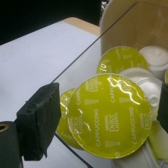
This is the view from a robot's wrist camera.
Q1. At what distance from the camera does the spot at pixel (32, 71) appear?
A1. ~37 centimetres

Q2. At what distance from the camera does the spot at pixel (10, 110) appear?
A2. ~29 centimetres

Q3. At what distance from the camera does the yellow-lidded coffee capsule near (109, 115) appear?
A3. ~10 centimetres

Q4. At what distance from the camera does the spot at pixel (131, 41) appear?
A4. ~20 centimetres

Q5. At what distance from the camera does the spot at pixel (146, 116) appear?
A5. ~10 centimetres

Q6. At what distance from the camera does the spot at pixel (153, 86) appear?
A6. ~12 centimetres

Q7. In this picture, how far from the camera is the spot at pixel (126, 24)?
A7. ~17 centimetres

